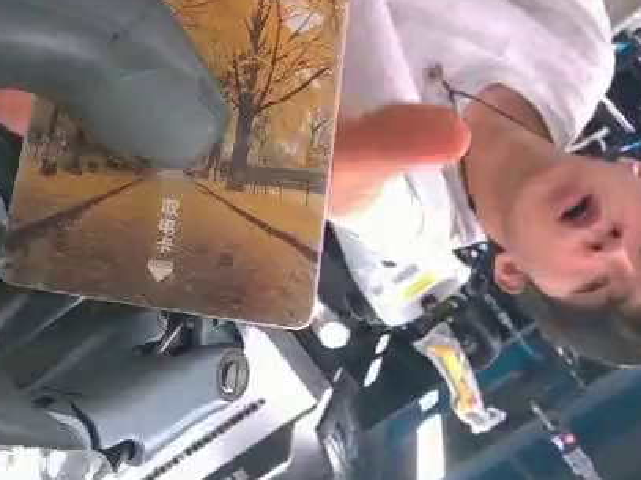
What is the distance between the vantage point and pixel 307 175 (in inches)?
5.00

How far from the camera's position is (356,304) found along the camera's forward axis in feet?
6.984

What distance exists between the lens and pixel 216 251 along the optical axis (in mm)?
123

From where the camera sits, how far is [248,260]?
0.124m

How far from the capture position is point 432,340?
1994 millimetres

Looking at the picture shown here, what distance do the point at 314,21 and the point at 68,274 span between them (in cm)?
6.5

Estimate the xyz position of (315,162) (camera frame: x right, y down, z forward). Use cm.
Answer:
(-0.1, -1.4, 12.8)

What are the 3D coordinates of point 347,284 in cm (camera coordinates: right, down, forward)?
(7.1, 13.4, 213.5)

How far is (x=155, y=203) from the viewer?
0.393 feet

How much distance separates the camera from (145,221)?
119 mm

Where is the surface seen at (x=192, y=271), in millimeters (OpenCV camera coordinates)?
(-23, 6, 122)

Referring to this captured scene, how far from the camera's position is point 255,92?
4.88 inches

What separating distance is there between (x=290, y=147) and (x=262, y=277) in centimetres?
2.5

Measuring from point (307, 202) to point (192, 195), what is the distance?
21 millimetres

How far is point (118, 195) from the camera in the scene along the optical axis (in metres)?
0.118
